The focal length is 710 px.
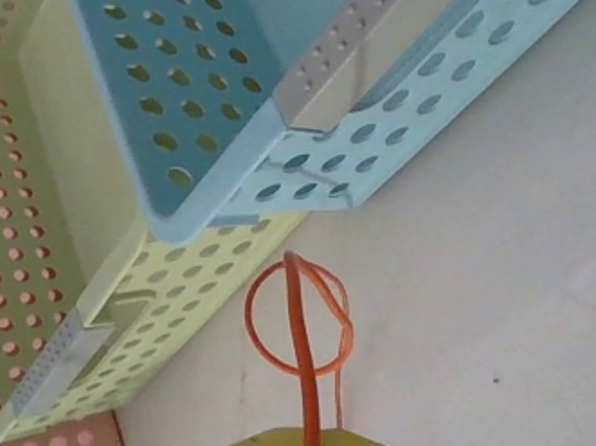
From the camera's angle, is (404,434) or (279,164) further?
(404,434)

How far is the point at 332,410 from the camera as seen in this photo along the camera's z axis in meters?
0.272

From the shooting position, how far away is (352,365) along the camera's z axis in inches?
10.38

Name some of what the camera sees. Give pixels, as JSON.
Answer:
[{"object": "orange strand", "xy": [307, 347]}]

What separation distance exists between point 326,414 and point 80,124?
246mm

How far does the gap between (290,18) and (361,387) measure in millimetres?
145

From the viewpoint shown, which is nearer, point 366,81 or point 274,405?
point 366,81

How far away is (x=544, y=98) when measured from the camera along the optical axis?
7.98 inches

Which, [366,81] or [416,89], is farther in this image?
[416,89]

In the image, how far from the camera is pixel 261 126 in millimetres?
168

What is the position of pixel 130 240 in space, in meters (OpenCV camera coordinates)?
(-0.052, 0.005, 0.222)

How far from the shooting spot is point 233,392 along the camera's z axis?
319 mm

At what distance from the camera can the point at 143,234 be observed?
0.708ft

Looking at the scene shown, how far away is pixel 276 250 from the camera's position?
0.294 metres

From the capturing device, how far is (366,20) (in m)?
0.144

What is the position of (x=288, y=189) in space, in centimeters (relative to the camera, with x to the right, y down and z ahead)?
(-0.3, -1.0, 21.5)

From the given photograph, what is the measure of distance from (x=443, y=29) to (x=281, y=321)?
6.22 inches

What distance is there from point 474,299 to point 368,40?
10.7 cm
